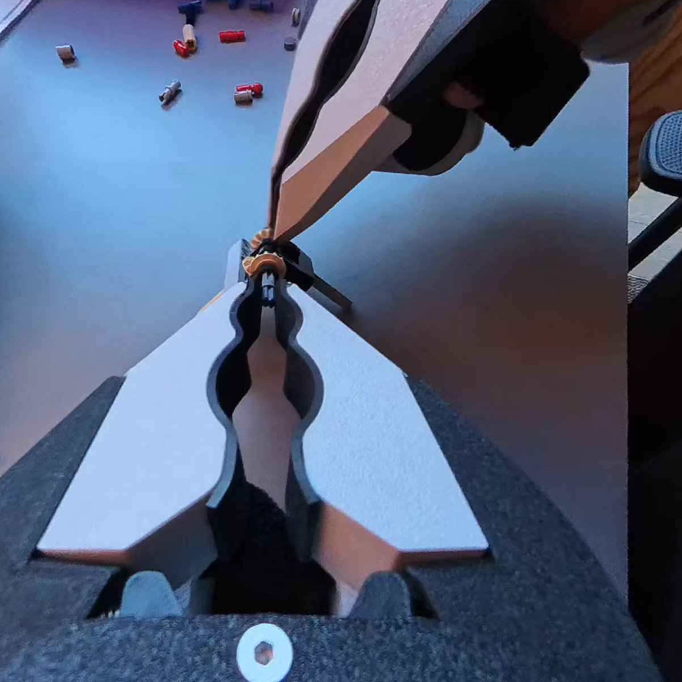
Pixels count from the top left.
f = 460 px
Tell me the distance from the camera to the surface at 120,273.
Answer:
19.2 cm.
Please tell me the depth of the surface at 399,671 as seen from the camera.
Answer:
5.0 cm.
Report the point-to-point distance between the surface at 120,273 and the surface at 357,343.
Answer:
13.6 cm.
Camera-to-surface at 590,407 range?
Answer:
18.6 cm.
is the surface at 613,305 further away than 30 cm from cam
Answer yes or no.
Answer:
No.
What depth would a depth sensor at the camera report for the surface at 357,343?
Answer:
10.9 cm.
